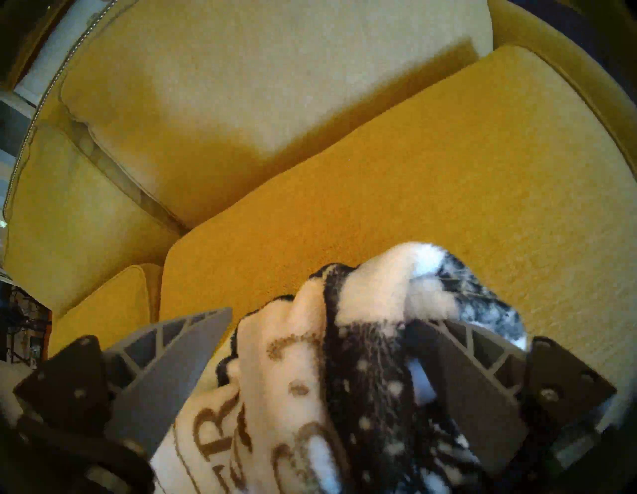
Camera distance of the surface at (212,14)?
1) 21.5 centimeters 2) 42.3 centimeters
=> 1
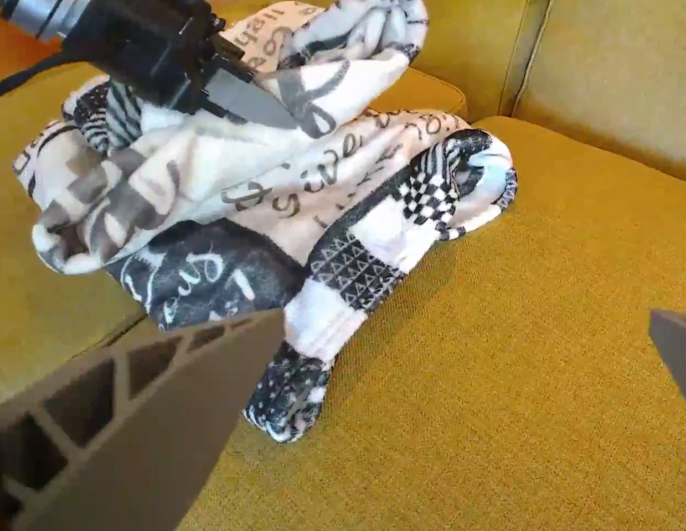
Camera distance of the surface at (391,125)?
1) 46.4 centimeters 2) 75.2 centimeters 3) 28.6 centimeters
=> 1
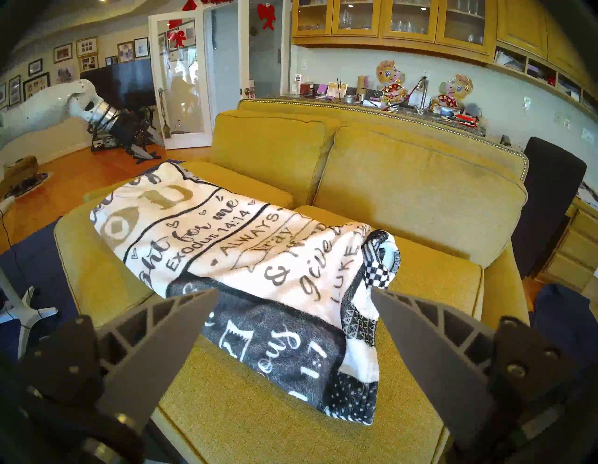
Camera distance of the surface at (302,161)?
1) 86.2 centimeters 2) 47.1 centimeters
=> 1
